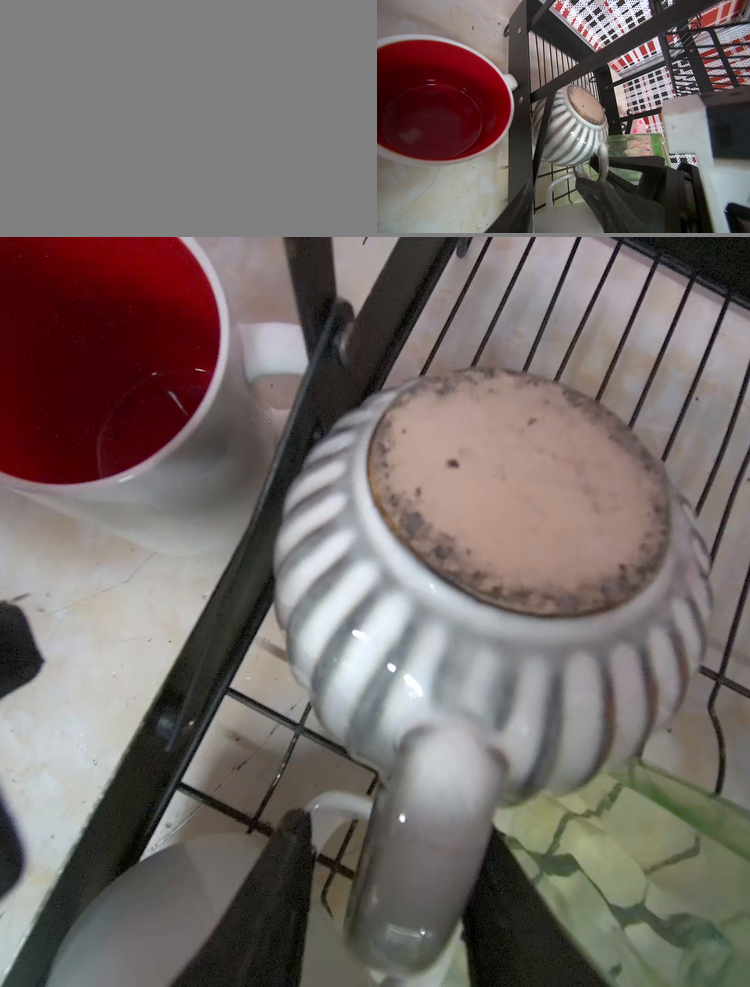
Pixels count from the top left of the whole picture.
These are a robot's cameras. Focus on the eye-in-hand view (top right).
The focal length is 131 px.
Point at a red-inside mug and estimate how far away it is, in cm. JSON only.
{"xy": [433, 101], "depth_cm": 13.4}
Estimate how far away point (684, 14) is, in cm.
6.0
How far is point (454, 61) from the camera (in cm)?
10.8
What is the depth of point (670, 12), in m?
0.063
